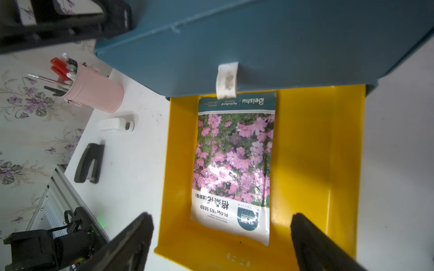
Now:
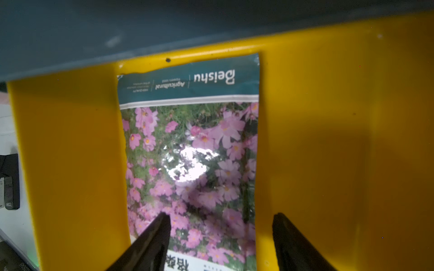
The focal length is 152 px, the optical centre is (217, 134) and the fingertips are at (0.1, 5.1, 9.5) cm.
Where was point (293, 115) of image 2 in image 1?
[293, 122]
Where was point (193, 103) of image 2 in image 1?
[241, 112]
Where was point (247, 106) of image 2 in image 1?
[269, 115]
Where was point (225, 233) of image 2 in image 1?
[252, 183]
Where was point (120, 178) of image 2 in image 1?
[191, 154]
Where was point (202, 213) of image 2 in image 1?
[240, 172]
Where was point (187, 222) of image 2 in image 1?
[231, 178]
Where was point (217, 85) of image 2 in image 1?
[254, 105]
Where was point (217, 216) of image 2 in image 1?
[248, 173]
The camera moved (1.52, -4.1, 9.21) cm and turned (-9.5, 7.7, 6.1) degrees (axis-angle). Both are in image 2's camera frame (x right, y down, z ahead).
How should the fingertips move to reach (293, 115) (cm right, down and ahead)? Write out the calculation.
Match in image 1: (293, 122)
Lens distortion: small
Corrected for the turn = (293, 122) rotated by (9.5, -7.7, -6.1) degrees = (268, 91)
Parallax in x = 268 - 293 = -25 px
Pixels from centre = 268 - 217 = 51 px
Depth = (focal length * move right - pixels from centre * move ahead) / parallax = (152 * 1.52 - 51 * 9.21) / (-25) = (231.04 - 469.71) / (-25) = -238.67 / (-25) = 9.5 cm
Right of the camera = (x - centre x) * depth / focal length = (293 - 217) * 9.5 / 152 = 4.8 cm
Down from the camera = (y - centre y) * depth / focal length = (115 - 134) * 9.5 / 152 = -1.2 cm
From the fingertips = (right, down, depth) - fingertips = (4.8, -1.2, 9.5) - (0.1, 5.1, 9.5) = (4.7, -6.3, 0.0) cm
Between the fingers? no
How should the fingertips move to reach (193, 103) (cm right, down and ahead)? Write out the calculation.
Match in image 1: (241, 112)
Lens distortion: small
Corrected for the turn = (241, 112) rotated by (9.5, -7.7, -6.1) degrees = (217, 84)
Parallax in x = 217 - 193 = 24 px
Pixels from centre = 217 - 217 = 0 px
Depth = (focal length * move right - pixels from centre * move ahead) / parallax = (152 * 1.52 - 0 * 9.21) / 24 = (231.04 - 0) / 24 = 231.04 / 24 = 9.6 cm
Right of the camera = (x - centre x) * depth / focal length = (193 - 217) * 9.6 / 152 = -1.5 cm
Down from the camera = (y - centre y) * depth / focal length = (103 - 134) * 9.6 / 152 = -2.0 cm
From the fingertips = (right, down, depth) - fingertips = (-1.5, -2.0, 9.6) - (0.1, 5.1, 9.5) = (-1.6, -7.1, 0.1) cm
Between the fingers? no
